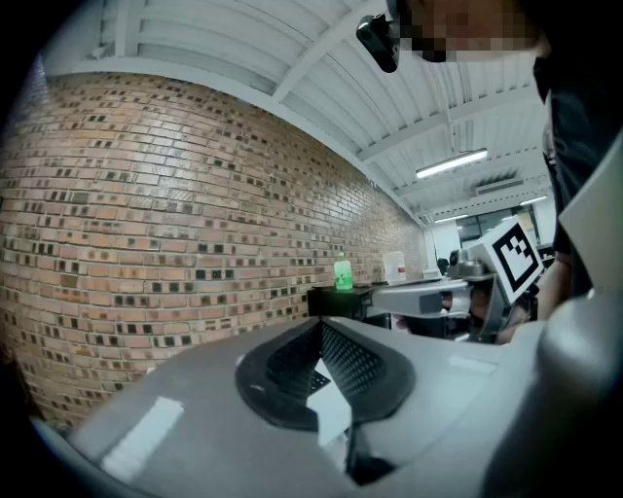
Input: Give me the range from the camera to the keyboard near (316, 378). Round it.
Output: about 43 cm
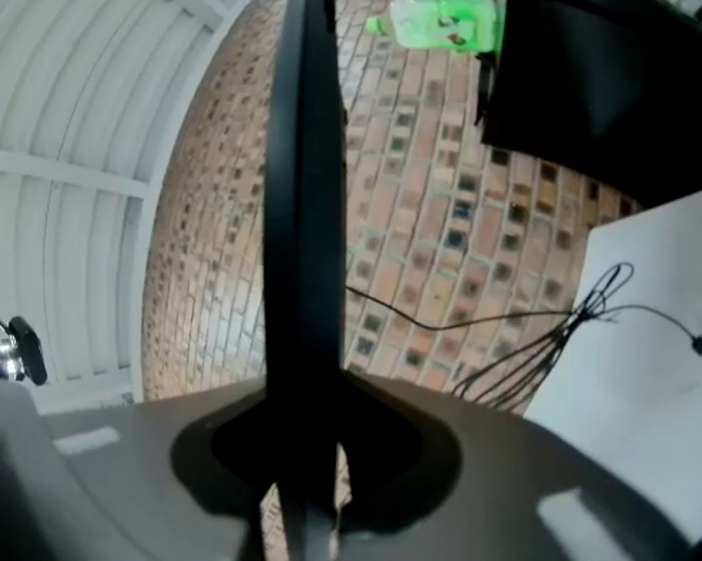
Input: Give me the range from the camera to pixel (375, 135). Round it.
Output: about 51 cm
